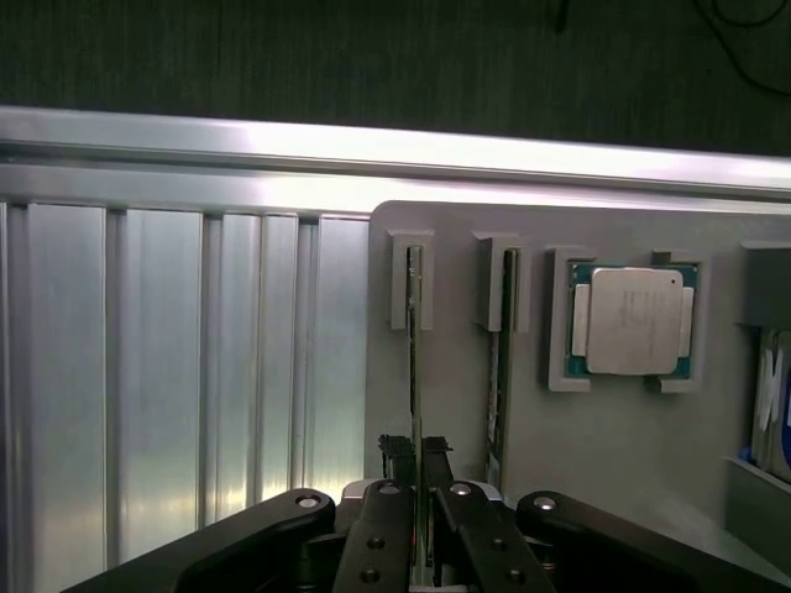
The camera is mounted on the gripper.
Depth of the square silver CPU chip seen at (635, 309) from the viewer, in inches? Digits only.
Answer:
7.4
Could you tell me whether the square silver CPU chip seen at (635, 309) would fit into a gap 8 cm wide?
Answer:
yes
